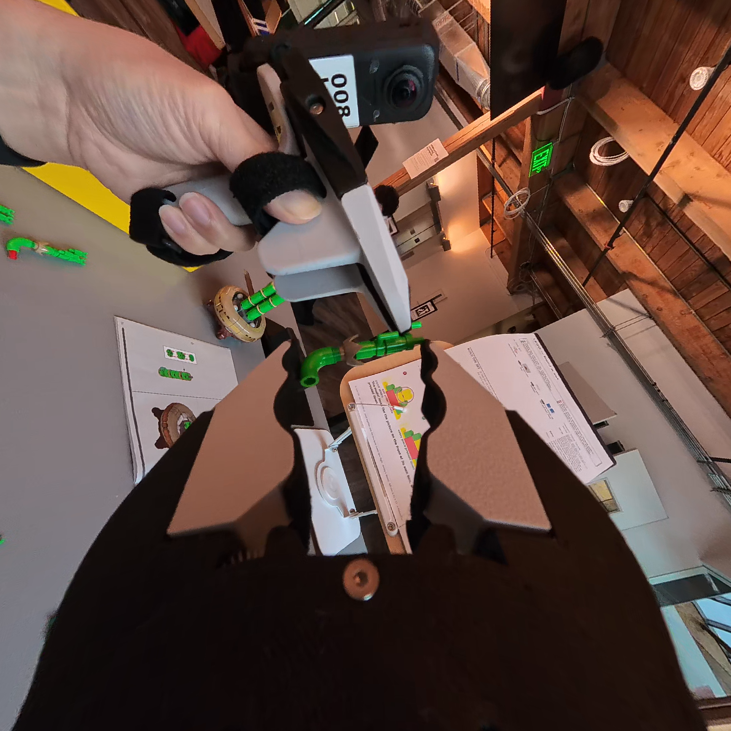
If you measured straight from the spot at column 633, row 188 to the spot at column 666, row 468 with a ruler, what would you get?
It's about 312 cm.
If you measured straight from the spot at column 390, row 4 to the spot at column 592, row 362 with a ruler, what would you get?
It's about 621 cm.
If you measured straight from the spot at column 91, row 390 to the spot at column 615, row 382 with a ruler, what would you get?
It's about 494 cm.
depth from camera for the spot at column 592, row 362
It's about 402 cm away.
How much farther than the spot at column 177, row 160 is the spot at column 390, row 4 from the camera?
Approximately 464 cm.
Depth-wise, how much farther is the spot at column 633, row 188 than the spot at column 91, row 390?
290 cm behind.
How much distance separates the camera from the spot at column 615, row 382?
386 cm.
